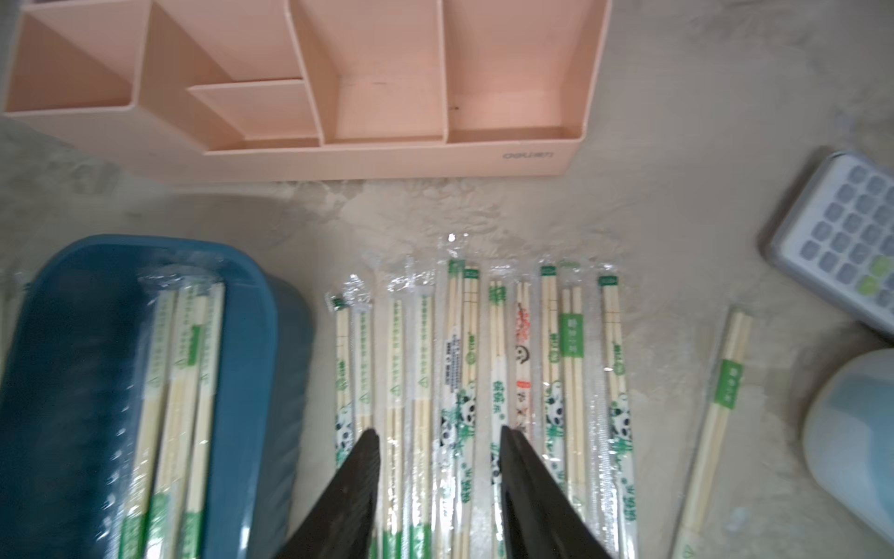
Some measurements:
Is the peach organizer at <193, 90> located on the left relative to the gripper in this image? Return a boolean.
Answer:
True
In the wrist camera image, does the gripper need to move up or down to point straight at the peach organizer at <193, 90>?
Answer:
Up
How far away along the pointing direction is the peach organizer at <193, 90> from the gripper fingertips?
Answer:
About 0.157 metres
